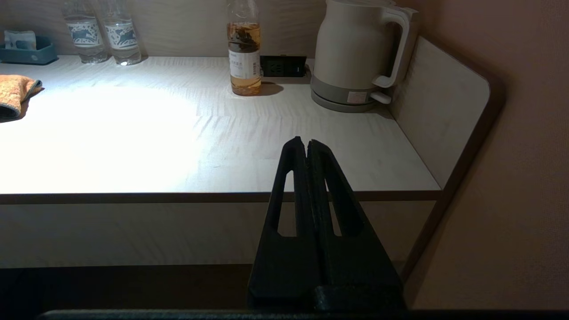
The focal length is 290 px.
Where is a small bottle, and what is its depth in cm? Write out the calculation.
Location: (117, 20)
Edges: (107, 34), (133, 27)
Span in pixels = √((133 − 107)² + (34 − 27)²) = 27 px
Actual span ≈ 6.2 cm
Distance = focal length × actual span / span in pixels = 290 × 6.2 / 27 = 66.6 cm
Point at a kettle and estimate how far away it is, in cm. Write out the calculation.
Location: (354, 42)
Edges: (316, 48), (408, 62)
Span in pixels = √((408 − 316)² + (62 − 48)²) = 93 px
Actual span ≈ 16.8 cm
Distance = focal length × actual span / span in pixels = 290 × 16.8 / 93 = 52.4 cm
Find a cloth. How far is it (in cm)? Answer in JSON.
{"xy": [20, 87], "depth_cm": 53.3}
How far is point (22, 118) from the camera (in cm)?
49.9
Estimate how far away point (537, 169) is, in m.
0.290
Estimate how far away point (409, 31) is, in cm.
43.2
